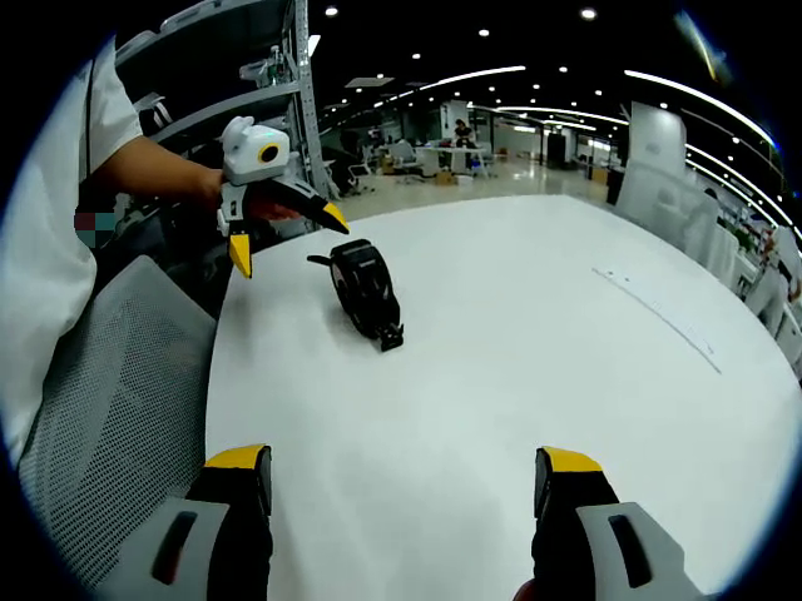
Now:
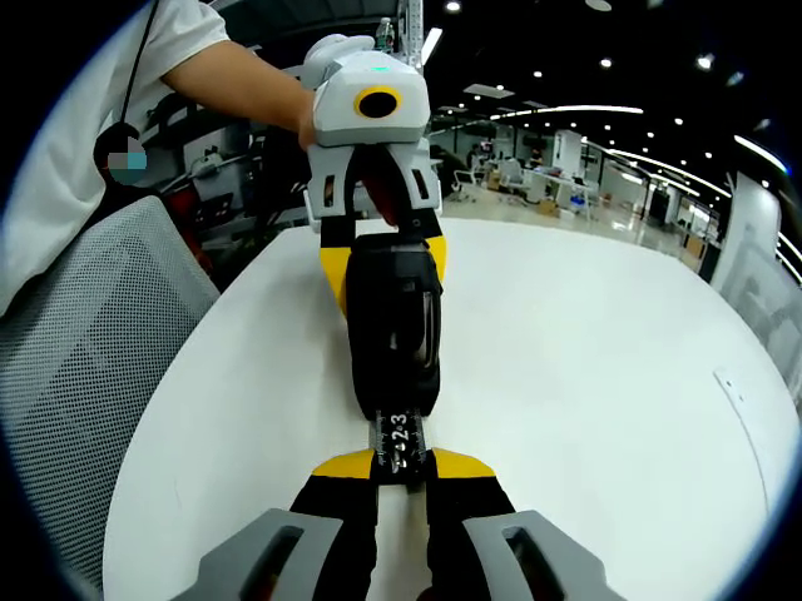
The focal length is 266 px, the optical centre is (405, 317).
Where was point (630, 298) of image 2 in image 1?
[516, 236]
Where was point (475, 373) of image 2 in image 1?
[416, 304]
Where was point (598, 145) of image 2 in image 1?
[485, 107]
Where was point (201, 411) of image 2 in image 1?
[259, 385]
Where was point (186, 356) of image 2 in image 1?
[220, 365]
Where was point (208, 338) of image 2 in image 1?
[231, 348]
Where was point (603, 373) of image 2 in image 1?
[496, 284]
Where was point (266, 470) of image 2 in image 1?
[325, 388]
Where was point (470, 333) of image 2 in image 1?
[406, 286]
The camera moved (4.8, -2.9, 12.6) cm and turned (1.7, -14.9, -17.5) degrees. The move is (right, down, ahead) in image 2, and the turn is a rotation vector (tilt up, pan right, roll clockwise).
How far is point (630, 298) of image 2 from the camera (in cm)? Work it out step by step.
In image 1: (516, 236)
Lens distortion: too large to triangulate
Depth ≈ 27.4 cm
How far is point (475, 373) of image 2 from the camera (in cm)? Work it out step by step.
In image 1: (416, 304)
Lens distortion: small
Corrected for the turn = (416, 304) rotated by (-1.7, 14.9, 17.5) degrees = (489, 326)
Disparity in y = 326 - 373 = -47 px
Pixels from centre = 326 - 317 = 9 px
Depth = (focal length × move down - pixels from centre × move ahead) / disparity = (266 × (-2.9) - 9 × 12.6) / (-47) = (-771.4 - 113.4) / (-47) = -884.8 / (-47) = 18.8 cm
